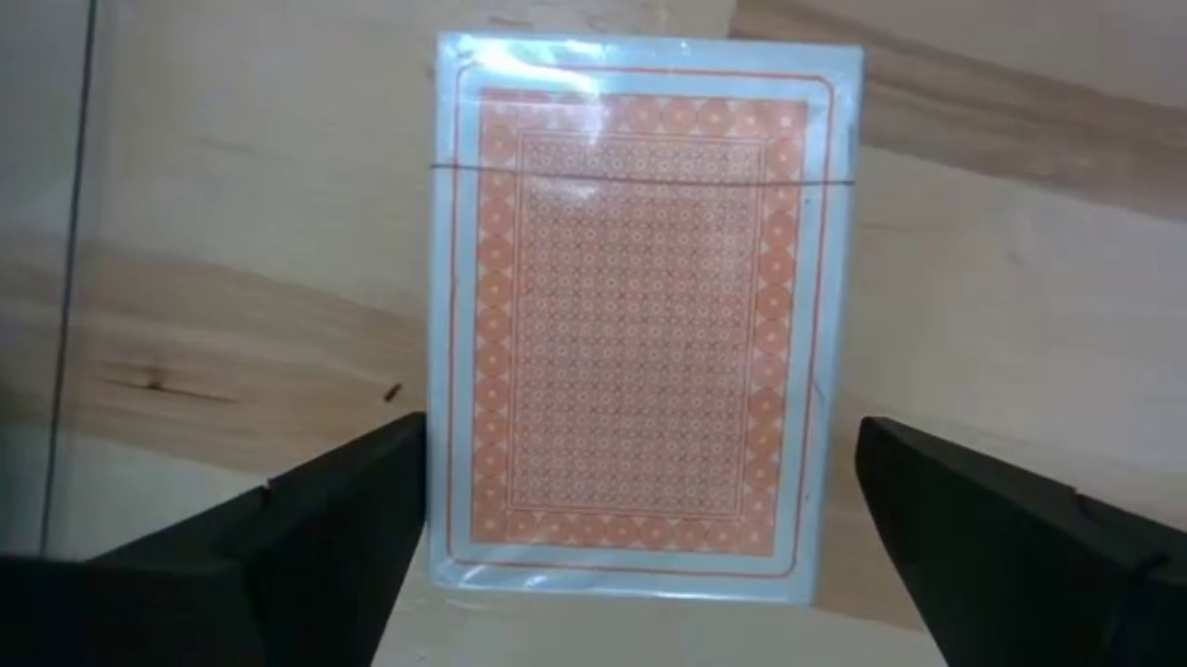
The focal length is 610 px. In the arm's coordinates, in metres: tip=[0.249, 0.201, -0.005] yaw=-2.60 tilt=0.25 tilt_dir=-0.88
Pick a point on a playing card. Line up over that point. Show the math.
Playing card: at (638, 317)
Going straight down, the gripper lands at: (653, 439)
Offset right in the picture ≈ -0.004 m
Offset up in the picture ≈ 0.023 m
Picture right, in the arm's axes = (cos(yaw), sin(yaw)) = (cos(-2.60), sin(-2.60)) = (-0.857, -0.516)
Picture up, in the arm's axes = (-sin(yaw), cos(yaw)) = (0.516, -0.857)
Move = offset right · picture right + offset up · picture up = -0.004 · (-0.857, -0.516) + 0.023 · (0.516, -0.857) = (0.015, -0.018) m
Goal = tip + move = (0.249, 0.201) + (0.015, -0.018) = (0.264, 0.183) m
Length of the move = √(0.015² + (-0.018)²) = 0.023 m
Lined up before moving (within 0.02 m)? 0.023 ≥ 0.02, so no
